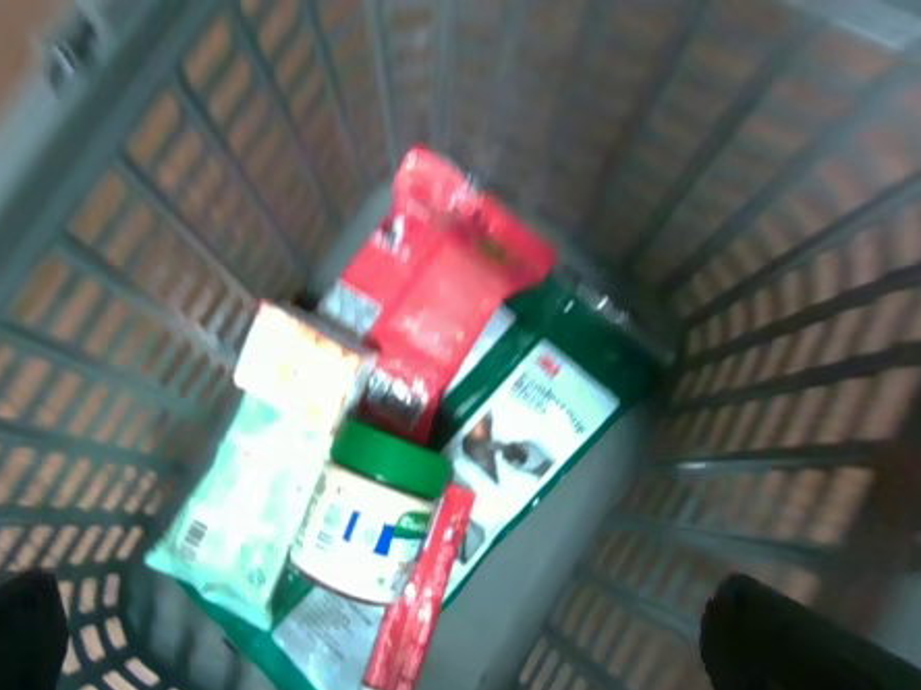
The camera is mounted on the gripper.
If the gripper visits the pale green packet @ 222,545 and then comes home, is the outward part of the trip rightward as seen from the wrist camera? no
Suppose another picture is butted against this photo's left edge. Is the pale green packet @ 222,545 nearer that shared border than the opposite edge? yes
